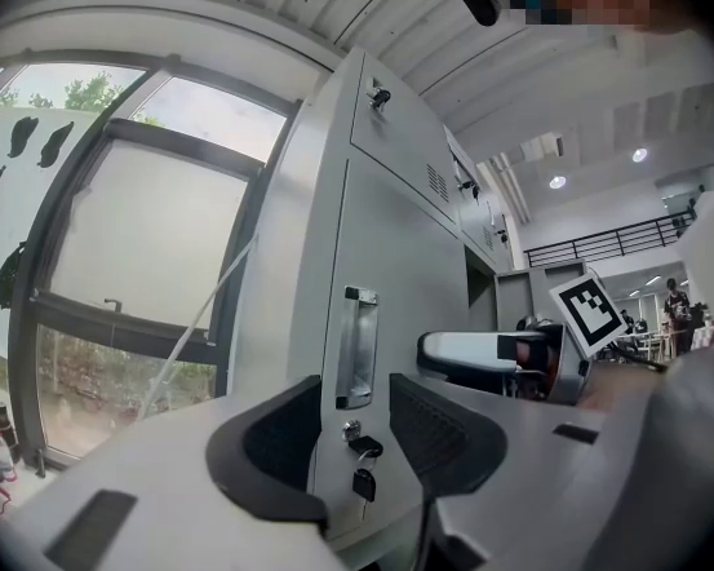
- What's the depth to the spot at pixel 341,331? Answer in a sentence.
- The camera is separated from the spot at pixel 341,331 by 6.4 inches.
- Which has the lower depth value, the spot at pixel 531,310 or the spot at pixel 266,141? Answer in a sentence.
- When the spot at pixel 531,310 and the spot at pixel 266,141 are compared by distance to the camera, the closer is the spot at pixel 531,310.
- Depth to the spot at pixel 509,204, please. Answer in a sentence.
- The spot at pixel 509,204 lies at roughly 184.4 inches from the camera.
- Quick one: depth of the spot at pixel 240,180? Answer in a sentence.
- The spot at pixel 240,180 lies at roughly 31.7 inches from the camera.
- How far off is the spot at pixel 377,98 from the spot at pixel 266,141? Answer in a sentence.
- The segment joining the spot at pixel 266,141 and the spot at pixel 377,98 has a length of 40.6 inches.
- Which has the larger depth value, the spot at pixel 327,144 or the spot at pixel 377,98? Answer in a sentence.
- Of the pair the spot at pixel 327,144 and the spot at pixel 377,98, the one farther out is the spot at pixel 377,98.
